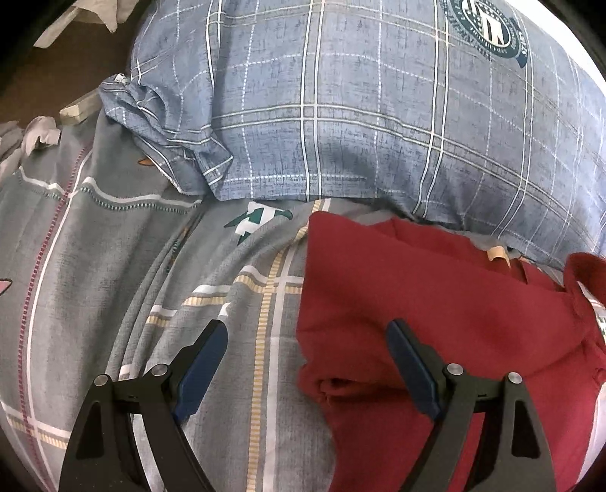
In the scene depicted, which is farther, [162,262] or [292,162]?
[292,162]

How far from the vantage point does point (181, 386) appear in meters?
0.06

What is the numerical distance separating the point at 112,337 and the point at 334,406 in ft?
0.54

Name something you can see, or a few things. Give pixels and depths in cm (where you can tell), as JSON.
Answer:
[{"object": "bedsheet", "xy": [113, 265], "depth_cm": 14.3}, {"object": "tan neck label", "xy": [499, 252], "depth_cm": 21.1}, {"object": "dark teal round emblem", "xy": [486, 27]}, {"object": "garment", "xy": [435, 302]}, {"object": "pillow", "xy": [378, 113], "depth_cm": 20.6}]

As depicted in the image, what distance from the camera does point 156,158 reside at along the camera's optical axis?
0.671 ft

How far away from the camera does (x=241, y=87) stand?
0.21m

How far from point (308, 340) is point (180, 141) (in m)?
0.25

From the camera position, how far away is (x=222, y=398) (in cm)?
11.9

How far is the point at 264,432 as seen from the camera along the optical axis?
10.9 cm

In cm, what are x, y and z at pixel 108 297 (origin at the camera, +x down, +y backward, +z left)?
(3.1, -13.2, 15.0)

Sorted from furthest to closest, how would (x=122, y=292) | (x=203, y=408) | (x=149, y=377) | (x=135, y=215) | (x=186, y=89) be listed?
(x=186, y=89) → (x=135, y=215) → (x=122, y=292) → (x=203, y=408) → (x=149, y=377)

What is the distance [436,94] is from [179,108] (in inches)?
11.64

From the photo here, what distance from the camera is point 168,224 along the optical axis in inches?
8.09

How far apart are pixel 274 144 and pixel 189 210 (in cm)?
12.1

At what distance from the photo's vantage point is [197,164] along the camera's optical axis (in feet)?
0.82

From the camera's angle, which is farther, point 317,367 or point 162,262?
point 162,262

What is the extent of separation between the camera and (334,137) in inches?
8.82

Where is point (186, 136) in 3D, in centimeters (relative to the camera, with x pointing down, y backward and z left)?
(-13.7, -21.9, 13.6)
